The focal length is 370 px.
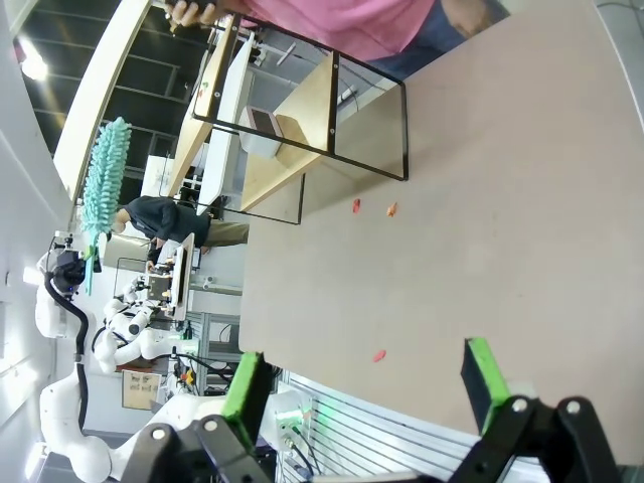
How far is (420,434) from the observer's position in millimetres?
599

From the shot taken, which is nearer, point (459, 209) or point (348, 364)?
point (459, 209)

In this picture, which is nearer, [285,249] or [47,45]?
[285,249]

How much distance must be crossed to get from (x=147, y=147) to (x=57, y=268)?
3.743 m

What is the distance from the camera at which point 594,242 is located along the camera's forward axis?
0.303 m

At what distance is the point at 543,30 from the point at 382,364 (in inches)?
23.02

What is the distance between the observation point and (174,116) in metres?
4.023

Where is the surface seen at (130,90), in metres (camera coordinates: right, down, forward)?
(-2.238, -1.955, 3.759)

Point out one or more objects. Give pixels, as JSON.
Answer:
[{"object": "shelf", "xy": [292, 141]}]

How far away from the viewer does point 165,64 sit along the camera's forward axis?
152.37 inches

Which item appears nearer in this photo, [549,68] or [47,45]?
[549,68]

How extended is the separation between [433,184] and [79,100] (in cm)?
428.0

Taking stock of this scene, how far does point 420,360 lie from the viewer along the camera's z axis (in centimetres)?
51.9

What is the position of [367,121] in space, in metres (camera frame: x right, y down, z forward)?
(0.118, -0.289, 0.774)

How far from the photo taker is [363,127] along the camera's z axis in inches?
30.81

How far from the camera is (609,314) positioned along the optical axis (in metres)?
0.274

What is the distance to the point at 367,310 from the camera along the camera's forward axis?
0.668 m

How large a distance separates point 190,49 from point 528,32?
15.144 feet
